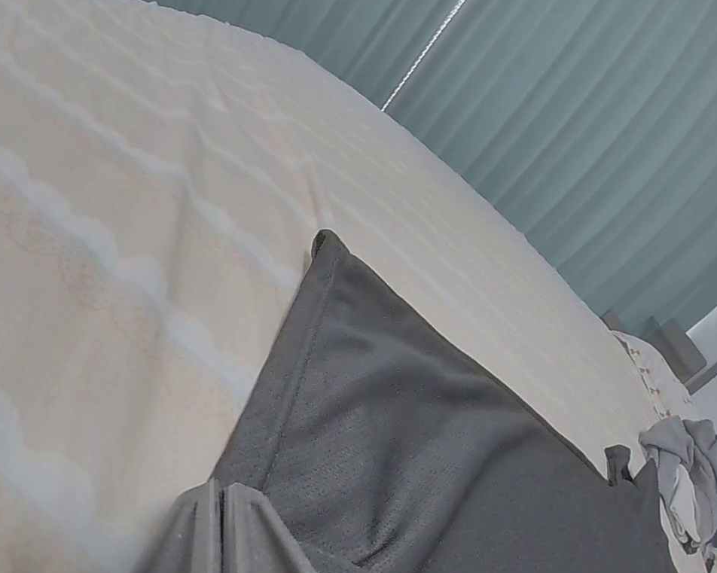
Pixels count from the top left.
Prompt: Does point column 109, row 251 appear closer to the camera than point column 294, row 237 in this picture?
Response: yes

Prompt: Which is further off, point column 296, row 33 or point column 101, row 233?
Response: point column 296, row 33

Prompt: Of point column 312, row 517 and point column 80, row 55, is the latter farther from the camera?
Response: yes

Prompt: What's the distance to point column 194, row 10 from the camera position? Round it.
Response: 57 in

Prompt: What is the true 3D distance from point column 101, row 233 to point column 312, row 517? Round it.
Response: 5 in

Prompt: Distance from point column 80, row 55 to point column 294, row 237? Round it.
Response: 9 in

